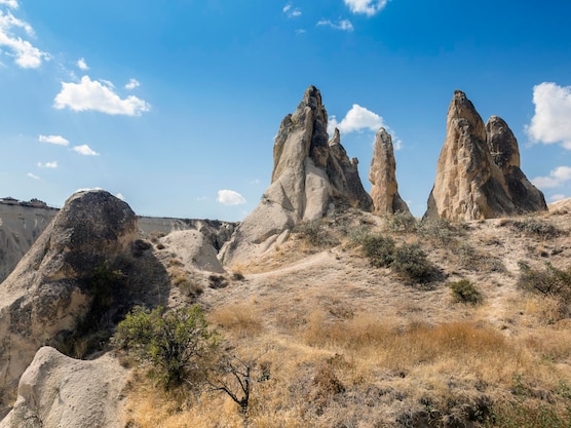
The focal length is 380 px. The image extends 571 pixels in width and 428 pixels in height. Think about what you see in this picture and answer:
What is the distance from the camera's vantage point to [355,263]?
1296 centimetres

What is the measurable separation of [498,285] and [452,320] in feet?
8.08

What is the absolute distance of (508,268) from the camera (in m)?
11.2

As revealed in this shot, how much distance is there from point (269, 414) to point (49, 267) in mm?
8095

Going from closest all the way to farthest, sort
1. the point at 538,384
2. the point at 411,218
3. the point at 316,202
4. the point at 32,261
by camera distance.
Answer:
the point at 538,384 < the point at 32,261 < the point at 411,218 < the point at 316,202

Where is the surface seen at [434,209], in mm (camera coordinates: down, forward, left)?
(-259, 23851, -9601)

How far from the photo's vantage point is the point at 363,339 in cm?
793

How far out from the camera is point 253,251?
18.2 metres

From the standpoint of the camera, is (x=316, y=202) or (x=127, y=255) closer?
(x=127, y=255)

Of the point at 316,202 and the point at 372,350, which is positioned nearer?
the point at 372,350

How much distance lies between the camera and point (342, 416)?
521 centimetres

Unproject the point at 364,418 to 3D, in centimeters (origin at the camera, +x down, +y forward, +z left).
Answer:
(284, 519, -109)

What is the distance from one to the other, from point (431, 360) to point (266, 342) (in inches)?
133

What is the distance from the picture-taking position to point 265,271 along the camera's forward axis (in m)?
15.2

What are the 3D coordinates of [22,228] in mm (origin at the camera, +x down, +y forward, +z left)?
(1694, 45174, 30861)

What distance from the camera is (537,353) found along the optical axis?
7061 millimetres

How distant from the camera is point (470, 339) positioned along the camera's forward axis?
744 cm

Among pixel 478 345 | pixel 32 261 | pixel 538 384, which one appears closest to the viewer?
pixel 538 384

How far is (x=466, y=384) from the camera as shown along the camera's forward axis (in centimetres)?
579

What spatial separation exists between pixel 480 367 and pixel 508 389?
565mm

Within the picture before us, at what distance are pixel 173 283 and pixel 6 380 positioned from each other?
443 centimetres

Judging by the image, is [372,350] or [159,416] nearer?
[159,416]

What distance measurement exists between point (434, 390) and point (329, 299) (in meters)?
5.08
